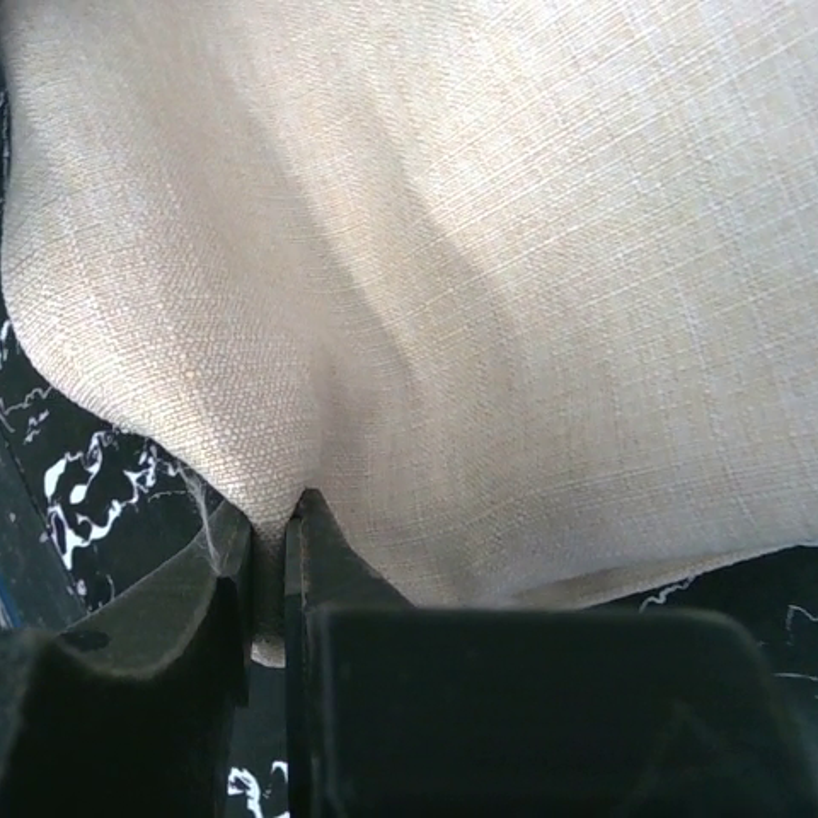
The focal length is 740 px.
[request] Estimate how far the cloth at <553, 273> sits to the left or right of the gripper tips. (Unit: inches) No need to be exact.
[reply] The left/right gap between the gripper fingers and the cloth at <553, 273> measures 2 in right.
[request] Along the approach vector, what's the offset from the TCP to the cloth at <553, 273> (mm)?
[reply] The fingertips would draw even with the cloth at <553, 273> after a forward move of 38 mm.
